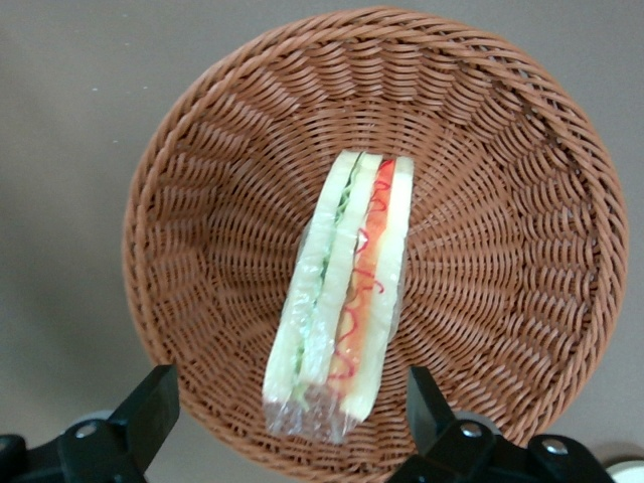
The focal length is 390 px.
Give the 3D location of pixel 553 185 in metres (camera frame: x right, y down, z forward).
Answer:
(0.133, -0.035, 0.225)

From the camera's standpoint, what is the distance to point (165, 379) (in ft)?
0.450

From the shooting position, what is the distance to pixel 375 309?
0.186m

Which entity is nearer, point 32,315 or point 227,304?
point 227,304

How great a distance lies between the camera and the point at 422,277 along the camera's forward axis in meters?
0.265

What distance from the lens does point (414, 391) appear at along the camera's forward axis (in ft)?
0.442

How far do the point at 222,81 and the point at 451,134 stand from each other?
0.141 m

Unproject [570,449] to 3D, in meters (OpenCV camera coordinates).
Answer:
(0.059, 0.048, 0.093)

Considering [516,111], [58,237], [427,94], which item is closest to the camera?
[516,111]

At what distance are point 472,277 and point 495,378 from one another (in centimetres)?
7.1

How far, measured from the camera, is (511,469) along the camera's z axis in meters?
0.097

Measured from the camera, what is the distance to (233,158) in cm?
25.9

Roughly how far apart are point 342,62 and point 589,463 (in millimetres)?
207

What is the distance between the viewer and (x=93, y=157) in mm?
279

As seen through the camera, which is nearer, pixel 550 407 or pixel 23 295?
pixel 550 407

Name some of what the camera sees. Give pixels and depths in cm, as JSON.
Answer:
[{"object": "wrapped triangular sandwich", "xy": [345, 292], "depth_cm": 18.8}]

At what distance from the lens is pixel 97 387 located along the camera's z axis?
0.321 meters

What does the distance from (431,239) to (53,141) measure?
275 millimetres
